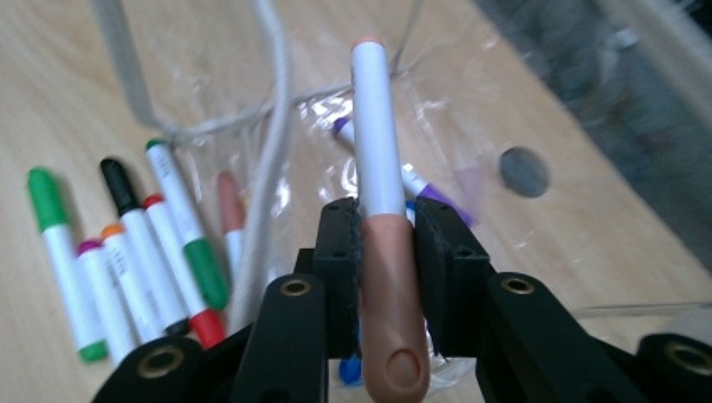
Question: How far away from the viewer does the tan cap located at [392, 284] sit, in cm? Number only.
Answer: 8.6

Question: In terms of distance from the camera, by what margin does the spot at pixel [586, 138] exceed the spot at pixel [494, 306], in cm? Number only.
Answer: 28.4

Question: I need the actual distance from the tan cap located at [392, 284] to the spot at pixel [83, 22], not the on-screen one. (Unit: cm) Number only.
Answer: 35.9

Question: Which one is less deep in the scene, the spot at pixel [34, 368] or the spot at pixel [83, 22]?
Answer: spot at pixel [34, 368]

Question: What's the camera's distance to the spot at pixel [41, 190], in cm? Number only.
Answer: 23.8

